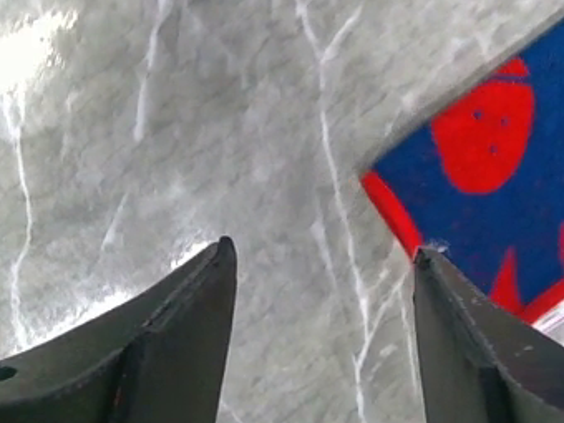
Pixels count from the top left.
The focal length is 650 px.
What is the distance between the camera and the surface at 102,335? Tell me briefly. Its depth is about 0.095 m.
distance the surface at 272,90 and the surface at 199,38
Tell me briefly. 0.036 m
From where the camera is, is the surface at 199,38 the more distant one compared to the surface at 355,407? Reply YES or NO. NO
